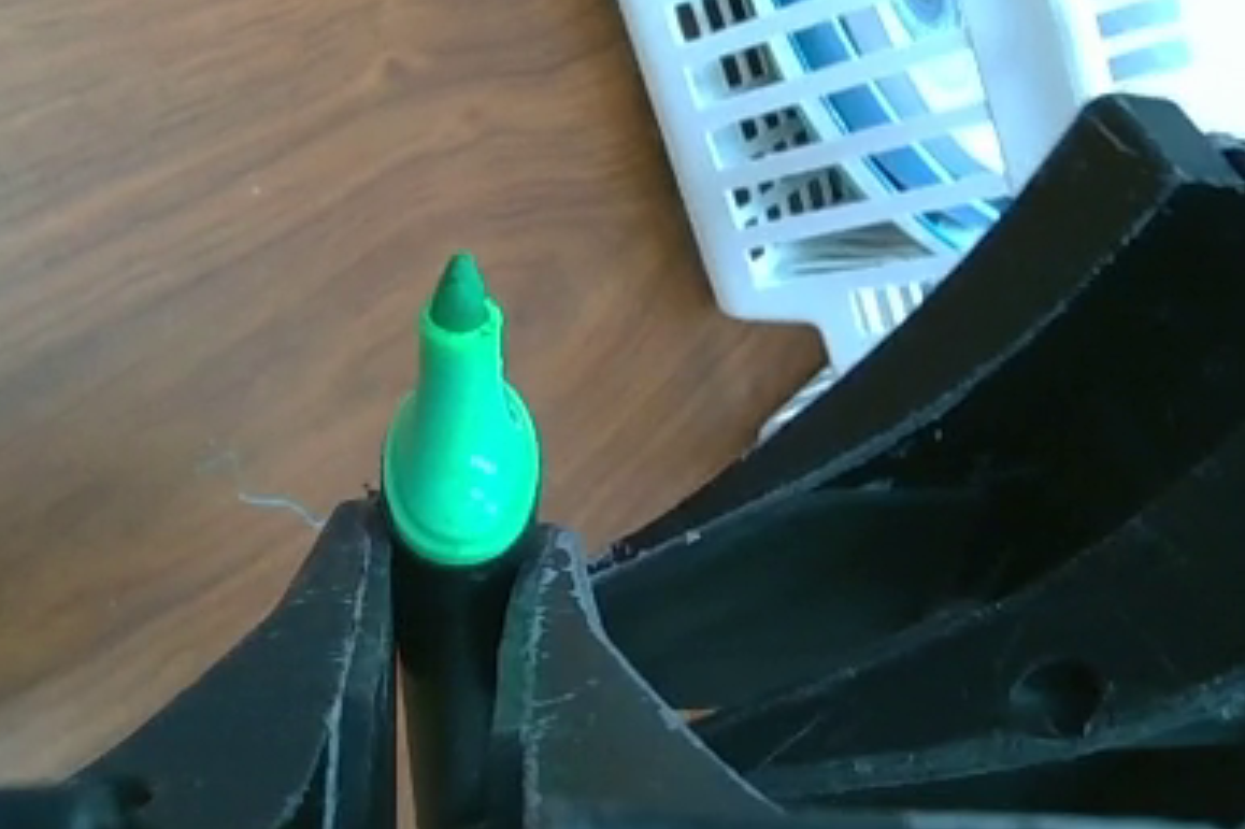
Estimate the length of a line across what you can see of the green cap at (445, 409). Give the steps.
Real size ~ 1.4 cm
Opposite edges: (398, 409), (527, 409)
Size in the image = 527 - 398 = 129 px
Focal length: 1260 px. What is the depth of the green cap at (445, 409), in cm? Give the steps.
Depth = focal length * real size / size in the image = 1260 * 1.4 / 129 = 13.7 cm
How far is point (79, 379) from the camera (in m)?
0.277
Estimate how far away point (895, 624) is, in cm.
18.1
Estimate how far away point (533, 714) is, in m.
0.088
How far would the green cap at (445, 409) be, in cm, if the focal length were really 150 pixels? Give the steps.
Depth = focal length * real size / size in the image = 150 * 1.4 / 129 = 1.6 cm
